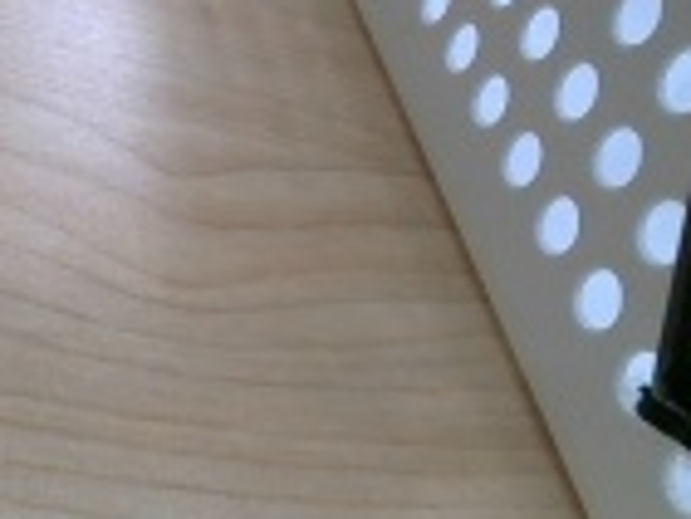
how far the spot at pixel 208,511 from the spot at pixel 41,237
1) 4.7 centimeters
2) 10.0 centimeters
1
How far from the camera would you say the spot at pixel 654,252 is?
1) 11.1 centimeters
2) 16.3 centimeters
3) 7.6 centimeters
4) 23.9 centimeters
2
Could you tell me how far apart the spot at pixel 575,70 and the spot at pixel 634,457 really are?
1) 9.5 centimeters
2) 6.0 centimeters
2
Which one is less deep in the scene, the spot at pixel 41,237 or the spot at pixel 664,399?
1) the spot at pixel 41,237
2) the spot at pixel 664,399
2
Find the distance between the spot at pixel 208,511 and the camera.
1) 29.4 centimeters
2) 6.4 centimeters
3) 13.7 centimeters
3
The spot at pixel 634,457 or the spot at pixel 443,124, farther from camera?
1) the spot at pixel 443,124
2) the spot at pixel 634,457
1
